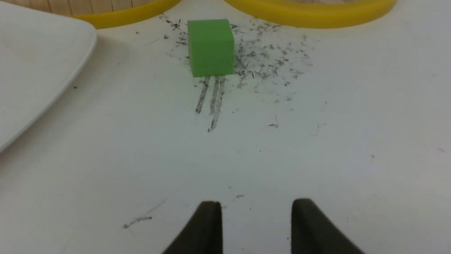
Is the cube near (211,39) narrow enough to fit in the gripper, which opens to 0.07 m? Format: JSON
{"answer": true}

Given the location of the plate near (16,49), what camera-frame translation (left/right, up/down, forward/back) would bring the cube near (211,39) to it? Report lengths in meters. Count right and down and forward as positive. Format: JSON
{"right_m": -0.168, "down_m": 0.004, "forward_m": 0.027}

